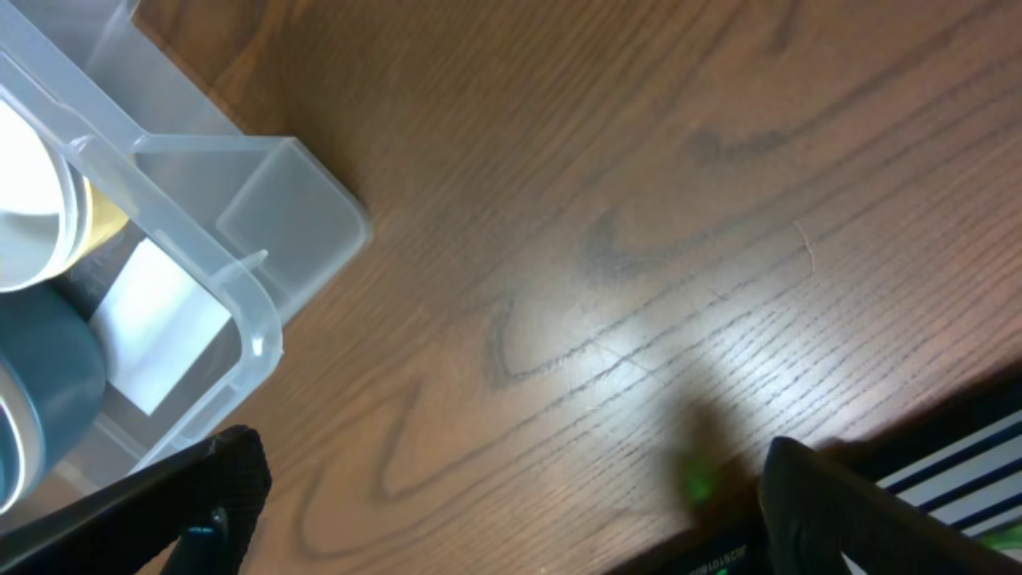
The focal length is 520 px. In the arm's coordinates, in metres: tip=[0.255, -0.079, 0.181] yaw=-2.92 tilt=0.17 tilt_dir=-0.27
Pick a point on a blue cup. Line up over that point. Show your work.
Blue cup: pixel (51, 352)
Where the gripper would land: (562, 227)
Error right in the picture ≈ -0.288 m
Error up in the picture ≈ -0.074 m
Picture right, in the arm's axes = (cos(yaw), sin(yaw)) = (cos(-2.92), sin(-2.92)) = (-0.976, -0.220)
Picture up, in the arm's axes = (-sin(yaw), cos(yaw)) = (0.220, -0.976)
Move = error right × picture right + error up × picture up = -0.288 × (-0.976, -0.220) + (-0.074) × (0.220, -0.976) = (0.265, 0.136) m
Target = tip + move = (0.255, -0.079) + (0.265, 0.136) = (0.520, 0.057) m
Distance to move = √(0.265² + 0.136²) = 0.298 m
Already lined up (within 0.02 m)? 0.298 ≥ 0.02, so no
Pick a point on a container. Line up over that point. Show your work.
Container: pixel (229, 194)
Where the gripper would land: (562, 227)
Error right in the picture ≈ -0.190 m
Error up in the picture ≈ 0.012 m
Picture right, in the arm's axes = (cos(yaw), sin(yaw)) = (cos(-2.92), sin(-2.92)) = (-0.976, -0.220)
Picture up, in the arm's axes = (-sin(yaw), cos(yaw)) = (0.220, -0.976)
Move = error right × picture right + error up × picture up = -0.190 × (-0.976, -0.220) + 0.012 × (0.220, -0.976) = (0.188, 0.030) m
Target = tip + move = (0.255, -0.079) + (0.188, 0.030) = (0.443, -0.049) m
Distance to move = √(0.188² + 0.030²) = 0.190 m
Already lined up (within 0.02 m)? 0.190 ≥ 0.02, so no
